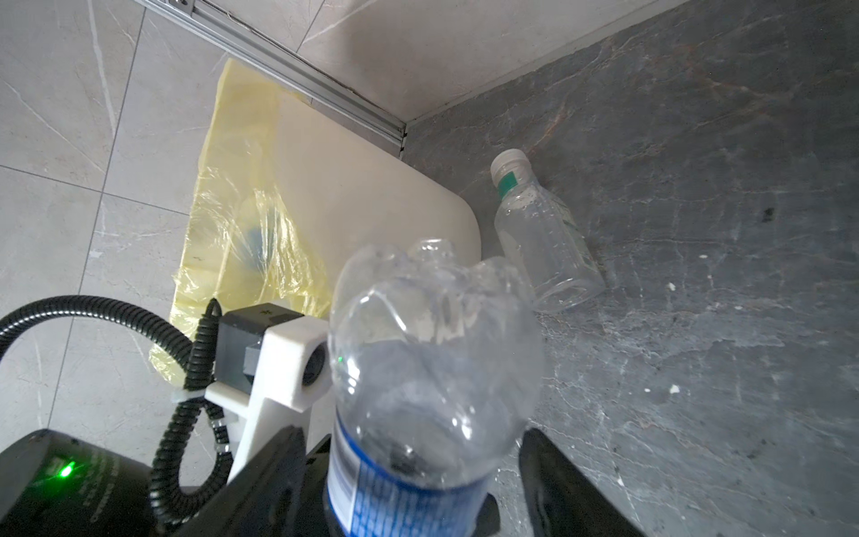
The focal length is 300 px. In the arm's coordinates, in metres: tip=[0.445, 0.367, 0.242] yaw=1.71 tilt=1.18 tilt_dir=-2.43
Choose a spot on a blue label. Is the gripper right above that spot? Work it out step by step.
Blue label: at (380, 506)
Spot straight below the gripper: (652, 422)
Offset right in the picture ≈ 0.007 m, ignoring height (the point only appears left of the landing spot because of the viewpoint)
Offset up in the picture ≈ -0.013 m
Picture right, in the arm's axes = (cos(yaw), sin(yaw)) = (cos(1.71), sin(1.71)) = (-0.139, 0.990)
Picture up, in the arm's axes = (-sin(yaw), cos(yaw)) = (-0.990, -0.139)
Move = offset right × picture right + offset up × picture up = 0.007 × (-0.139, 0.990) + (-0.013) × (-0.990, -0.139) = (0.012, 0.009) m
Target = tip + move = (0.445, 0.367) + (0.012, 0.009) = (0.457, 0.376) m
Distance to move = √(0.012² + 0.009²) = 0.015 m
Lined up (within 0.02 m)? 0.015 < 0.02, so yes
